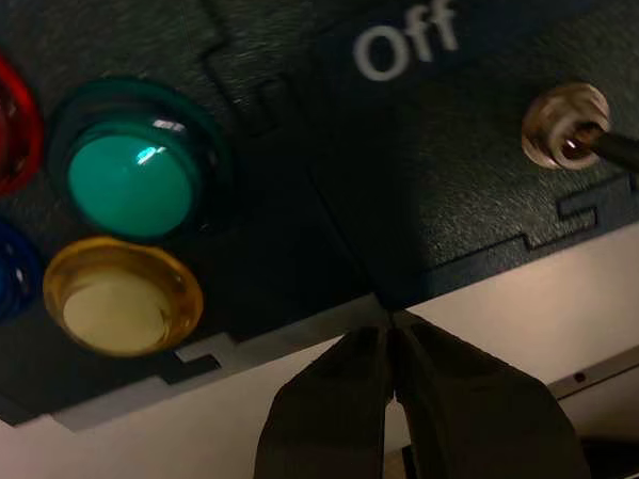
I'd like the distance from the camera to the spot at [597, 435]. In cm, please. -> 44.7 cm
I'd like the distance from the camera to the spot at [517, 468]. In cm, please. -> 6.6 cm
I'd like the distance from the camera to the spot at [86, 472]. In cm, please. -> 32.1 cm
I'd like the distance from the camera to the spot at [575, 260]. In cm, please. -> 22.1 cm
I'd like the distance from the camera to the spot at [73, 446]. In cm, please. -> 30.2 cm
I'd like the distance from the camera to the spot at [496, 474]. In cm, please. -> 6.6 cm
